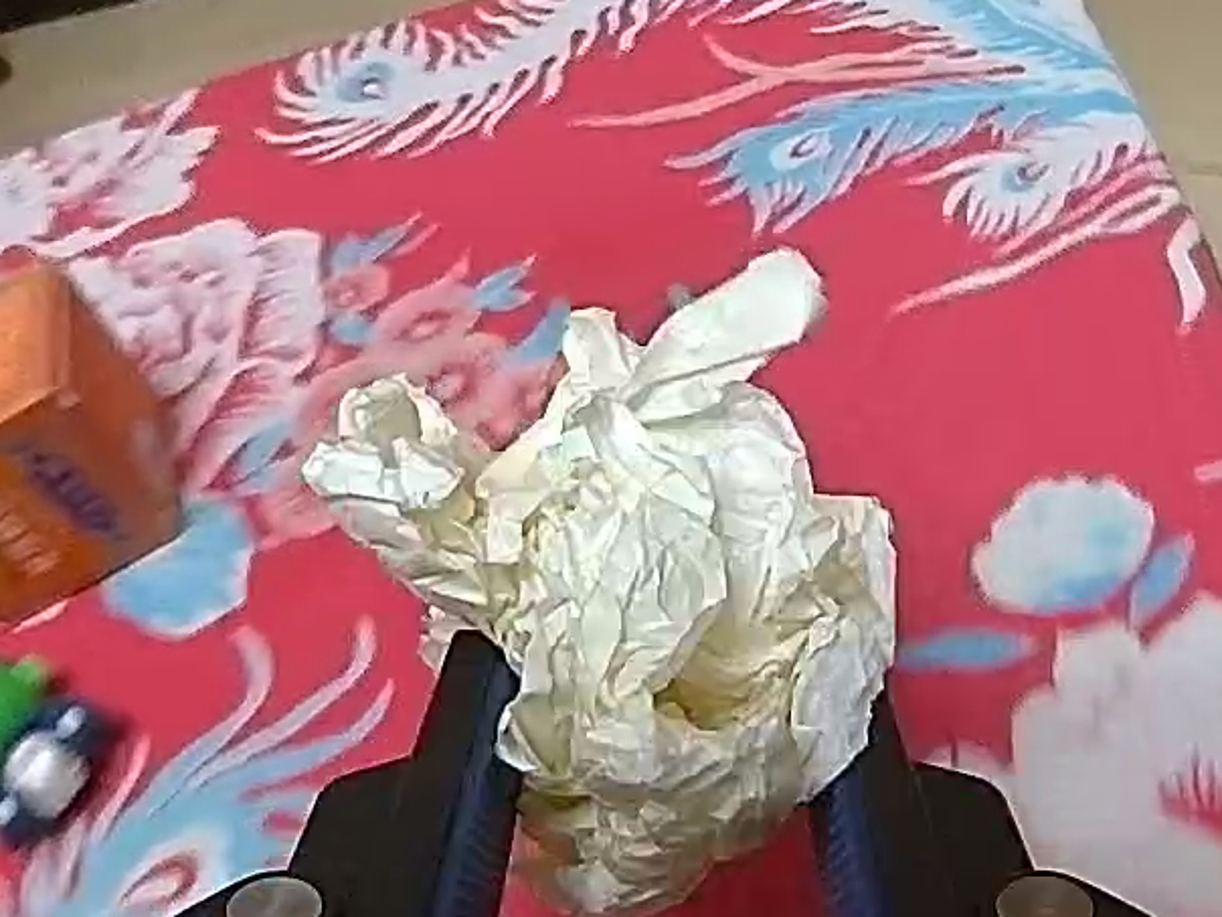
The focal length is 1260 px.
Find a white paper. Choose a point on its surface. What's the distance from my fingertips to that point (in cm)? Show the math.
Where the fingertips would meet: pixel (683, 692), depth ≈ 12.9 cm
White paper: pixel (682, 610), depth ≈ 10.2 cm
Forward = object depth - fingertip depth = 10.2 - 12.9 = -2.7 cm
Right of the fingertips ≈ 0.0 cm
Down from the fingertips ≈ -1.5 cm
Straight-line distance = √(forward² + right² + down²) = √((-2.7)² + 0.0² + (-1.5)²) = 3.1 cm
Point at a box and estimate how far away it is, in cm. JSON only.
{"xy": [9, 436], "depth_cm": 19.5}
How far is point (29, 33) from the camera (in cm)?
180.6
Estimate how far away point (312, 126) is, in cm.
30.7
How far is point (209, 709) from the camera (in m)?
0.196
